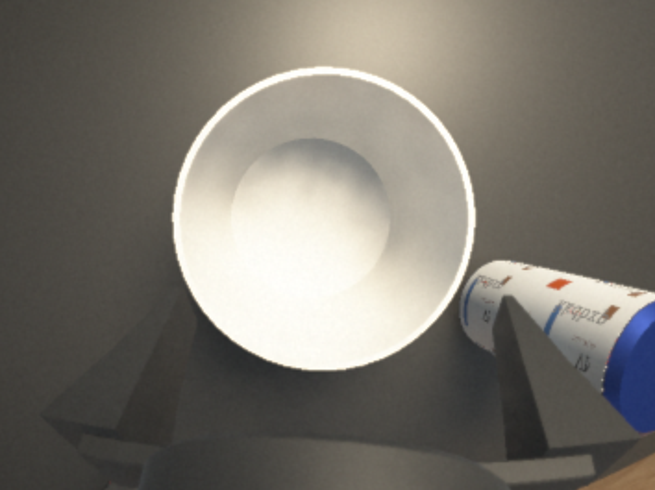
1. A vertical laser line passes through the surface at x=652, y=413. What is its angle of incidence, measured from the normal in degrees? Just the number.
0
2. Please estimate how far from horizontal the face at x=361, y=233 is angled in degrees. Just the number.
0
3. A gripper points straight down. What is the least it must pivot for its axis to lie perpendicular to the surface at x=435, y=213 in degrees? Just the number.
84
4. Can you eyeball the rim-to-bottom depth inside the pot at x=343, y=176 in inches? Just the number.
3.0
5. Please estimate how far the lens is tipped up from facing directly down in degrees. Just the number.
8
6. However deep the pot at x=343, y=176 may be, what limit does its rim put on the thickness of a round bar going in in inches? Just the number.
4.1
